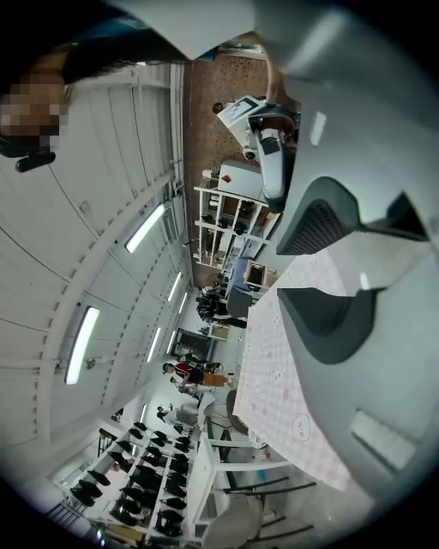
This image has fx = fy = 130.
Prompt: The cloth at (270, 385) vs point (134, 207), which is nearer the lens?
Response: the cloth at (270, 385)

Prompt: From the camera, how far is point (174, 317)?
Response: 513 cm

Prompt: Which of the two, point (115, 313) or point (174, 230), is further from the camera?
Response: point (174, 230)

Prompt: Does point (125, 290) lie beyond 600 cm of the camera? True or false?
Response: false

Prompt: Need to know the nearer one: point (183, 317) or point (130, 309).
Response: point (130, 309)

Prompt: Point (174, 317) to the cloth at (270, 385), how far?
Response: 530 cm

